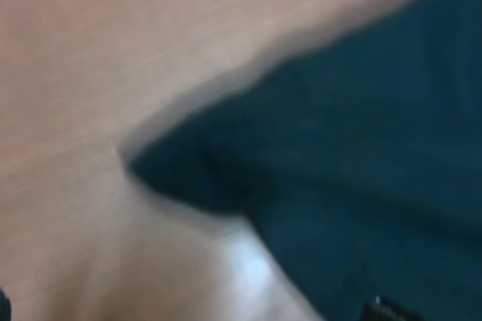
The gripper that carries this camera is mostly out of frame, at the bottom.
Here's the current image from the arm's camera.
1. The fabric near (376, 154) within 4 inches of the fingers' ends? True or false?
false
